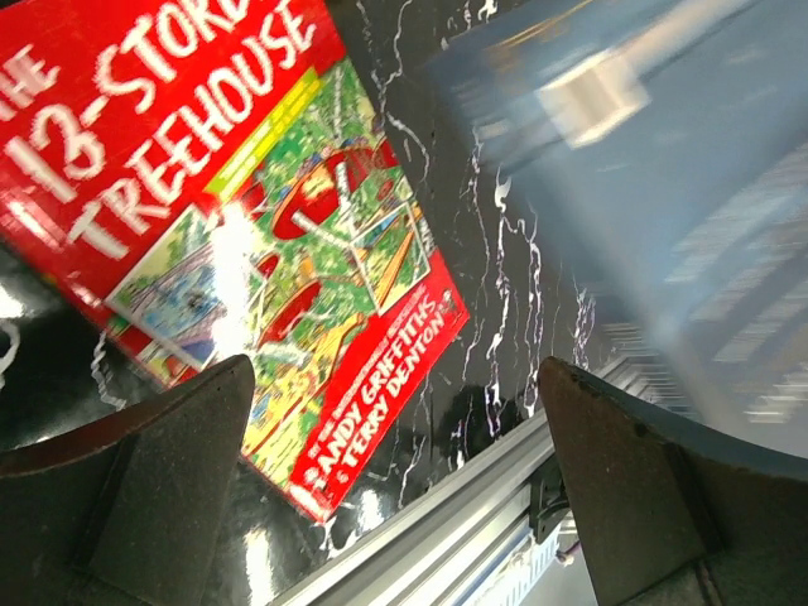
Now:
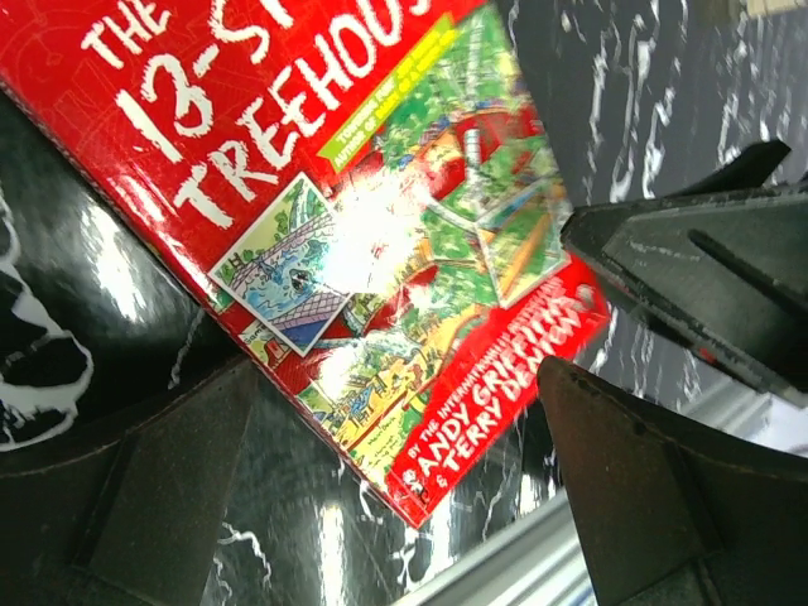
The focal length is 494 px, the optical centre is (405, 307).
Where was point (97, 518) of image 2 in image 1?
on the gripper
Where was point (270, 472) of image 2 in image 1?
hidden
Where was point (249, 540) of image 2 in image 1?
hidden
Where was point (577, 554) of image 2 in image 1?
[489, 522]
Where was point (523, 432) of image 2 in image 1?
[430, 407]
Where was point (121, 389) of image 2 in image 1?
[47, 366]
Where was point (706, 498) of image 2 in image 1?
on the gripper
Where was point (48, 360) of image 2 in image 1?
out of view
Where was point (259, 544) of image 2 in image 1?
hidden
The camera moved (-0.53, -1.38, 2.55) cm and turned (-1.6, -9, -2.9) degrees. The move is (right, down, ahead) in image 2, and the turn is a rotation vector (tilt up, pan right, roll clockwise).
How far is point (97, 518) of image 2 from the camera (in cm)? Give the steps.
Match in image 1: it moves with the camera, so can't triangulate
Estimated depth ≈ 7.3 cm
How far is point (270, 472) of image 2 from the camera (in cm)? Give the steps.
Match in image 1: hidden, so can't triangulate
Estimated depth ≈ 16.6 cm
